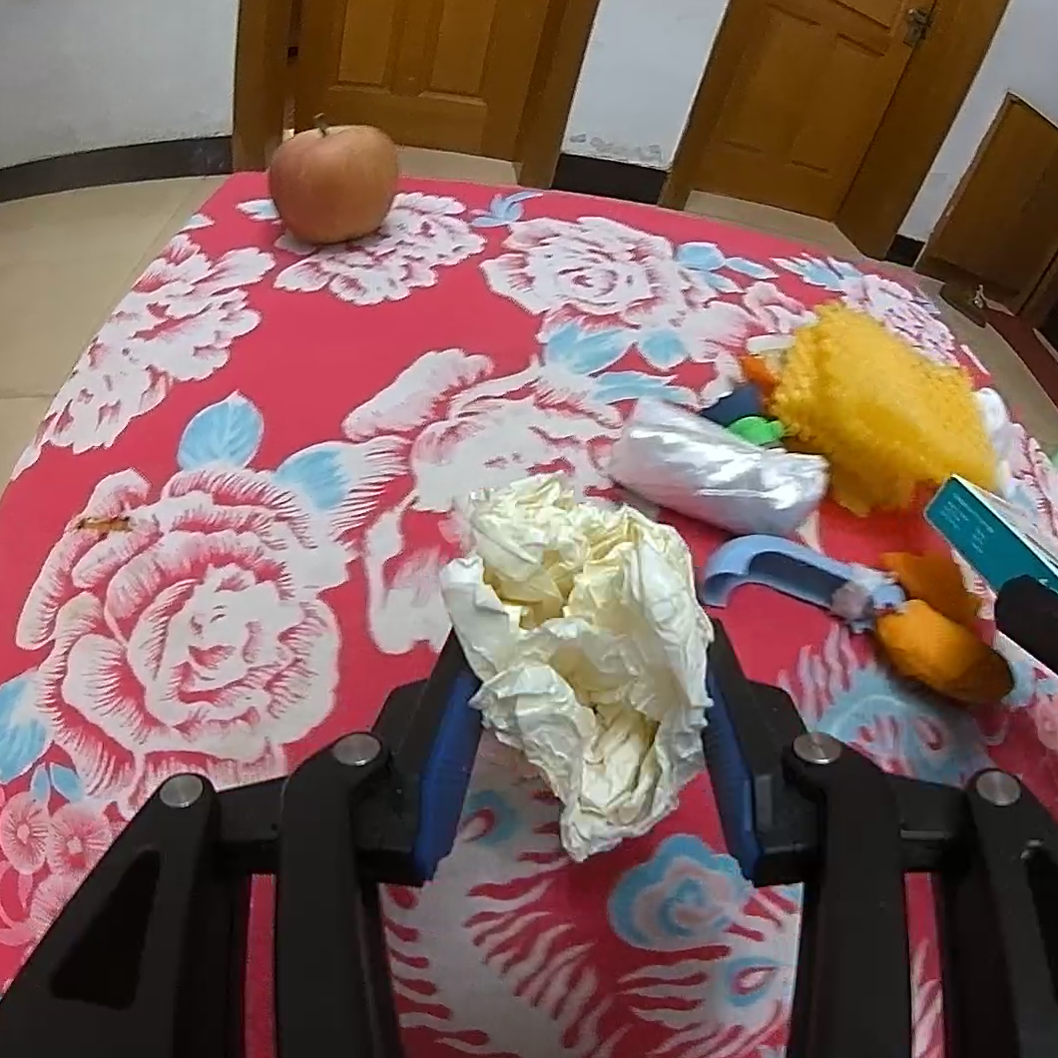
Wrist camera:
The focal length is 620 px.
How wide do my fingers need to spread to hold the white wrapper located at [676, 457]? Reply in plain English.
To grasp the white wrapper located at [676, 457], the gripper must open about 3.1 centimeters.
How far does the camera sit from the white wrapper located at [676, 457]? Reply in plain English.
The camera depth at the white wrapper located at [676, 457] is 19.9 centimeters.
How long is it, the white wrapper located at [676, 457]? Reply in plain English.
The physical length of the white wrapper located at [676, 457] comes to roughly 7.0 centimeters.
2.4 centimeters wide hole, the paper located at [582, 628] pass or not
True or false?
false
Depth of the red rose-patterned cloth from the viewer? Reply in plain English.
The red rose-patterned cloth sits 16.3 centimeters from the camera.
